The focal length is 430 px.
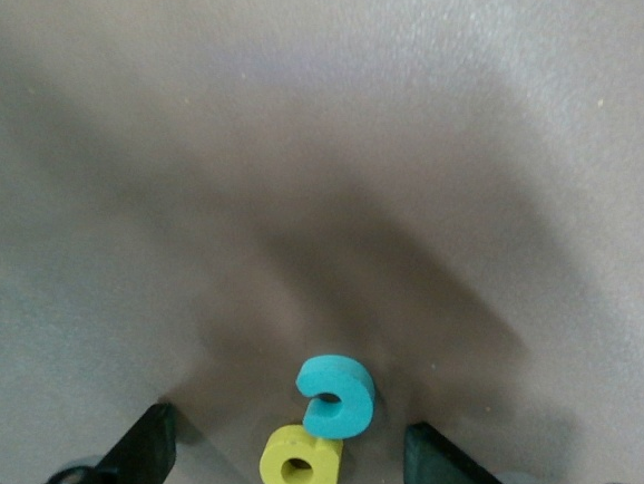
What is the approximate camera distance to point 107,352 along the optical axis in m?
0.138

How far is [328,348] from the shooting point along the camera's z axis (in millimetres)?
125

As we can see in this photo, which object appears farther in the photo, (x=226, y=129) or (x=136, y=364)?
(x=136, y=364)

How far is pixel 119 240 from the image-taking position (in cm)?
12.4

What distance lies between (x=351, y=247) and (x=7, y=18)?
0.104 metres

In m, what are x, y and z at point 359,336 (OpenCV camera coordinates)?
(0.011, 0.027, 0.122)

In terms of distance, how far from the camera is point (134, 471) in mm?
118

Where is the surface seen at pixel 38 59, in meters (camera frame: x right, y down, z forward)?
(-0.073, -0.047, 0.111)

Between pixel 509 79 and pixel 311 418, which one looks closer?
pixel 509 79

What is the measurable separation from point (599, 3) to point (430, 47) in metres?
0.035

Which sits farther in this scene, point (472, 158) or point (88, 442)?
point (88, 442)

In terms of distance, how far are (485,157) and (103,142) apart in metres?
0.099

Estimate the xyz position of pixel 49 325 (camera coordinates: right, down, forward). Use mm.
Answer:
(-88, 27, 138)

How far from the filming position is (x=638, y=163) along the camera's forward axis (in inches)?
3.85

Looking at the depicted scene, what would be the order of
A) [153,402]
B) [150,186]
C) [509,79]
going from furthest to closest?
[153,402]
[150,186]
[509,79]

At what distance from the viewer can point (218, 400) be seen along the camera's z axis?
0.137 meters

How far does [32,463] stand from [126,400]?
0.055 metres

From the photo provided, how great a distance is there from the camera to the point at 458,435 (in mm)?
128

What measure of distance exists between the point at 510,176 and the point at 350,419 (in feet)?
0.264

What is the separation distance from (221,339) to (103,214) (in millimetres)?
49

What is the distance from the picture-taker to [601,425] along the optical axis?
0.120 m

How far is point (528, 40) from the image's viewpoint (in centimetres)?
9.4

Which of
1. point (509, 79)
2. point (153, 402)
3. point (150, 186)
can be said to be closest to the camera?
point (509, 79)
